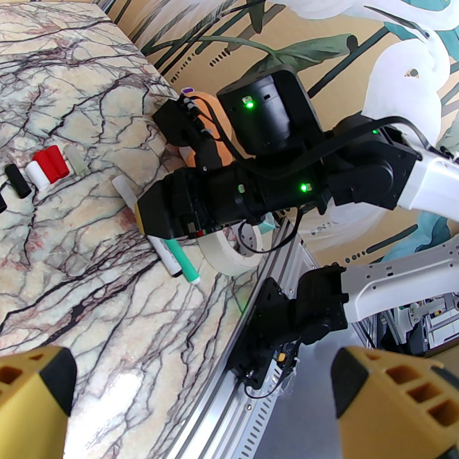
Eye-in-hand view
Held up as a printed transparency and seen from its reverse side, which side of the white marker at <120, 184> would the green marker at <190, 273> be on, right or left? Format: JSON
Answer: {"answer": "left"}
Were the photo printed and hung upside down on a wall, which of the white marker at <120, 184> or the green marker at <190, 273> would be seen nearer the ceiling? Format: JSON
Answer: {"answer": "the green marker"}
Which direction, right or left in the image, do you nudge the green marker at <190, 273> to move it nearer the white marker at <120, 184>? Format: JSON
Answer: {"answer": "left"}
